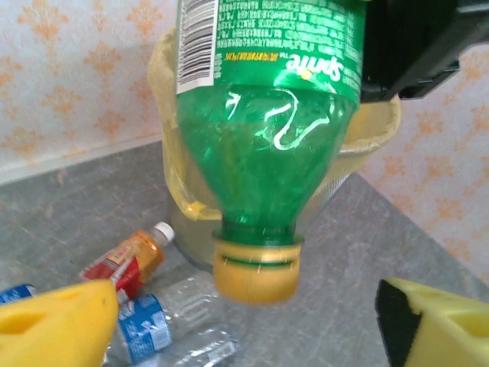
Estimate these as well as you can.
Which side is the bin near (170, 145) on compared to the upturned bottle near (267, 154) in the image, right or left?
left
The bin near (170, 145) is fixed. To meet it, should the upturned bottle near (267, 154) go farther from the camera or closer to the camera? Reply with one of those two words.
farther
